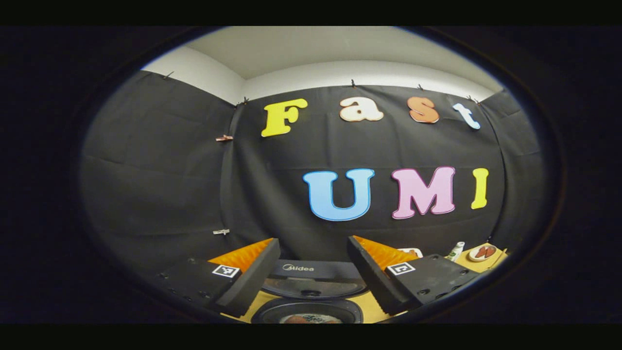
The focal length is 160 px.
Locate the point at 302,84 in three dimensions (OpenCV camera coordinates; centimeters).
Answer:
(-6.6, -80.9, 100.4)

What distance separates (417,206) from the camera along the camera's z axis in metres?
0.600

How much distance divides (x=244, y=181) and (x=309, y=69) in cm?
114.0

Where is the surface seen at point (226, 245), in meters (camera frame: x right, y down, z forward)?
(-0.564, 0.523, 0.834)

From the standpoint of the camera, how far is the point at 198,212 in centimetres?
67.6

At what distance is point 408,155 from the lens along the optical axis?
637 millimetres

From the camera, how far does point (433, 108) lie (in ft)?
2.022

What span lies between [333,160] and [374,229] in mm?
425

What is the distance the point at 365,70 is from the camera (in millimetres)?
865

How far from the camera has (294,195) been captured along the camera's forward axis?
745mm

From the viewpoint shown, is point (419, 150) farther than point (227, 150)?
No

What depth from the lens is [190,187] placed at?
25.27 inches

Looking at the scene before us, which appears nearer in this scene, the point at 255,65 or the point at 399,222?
the point at 399,222

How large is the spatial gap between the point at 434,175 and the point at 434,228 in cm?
30.6

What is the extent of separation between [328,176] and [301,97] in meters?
0.566

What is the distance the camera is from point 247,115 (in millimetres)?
884

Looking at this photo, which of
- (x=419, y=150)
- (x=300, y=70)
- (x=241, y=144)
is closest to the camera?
(x=419, y=150)
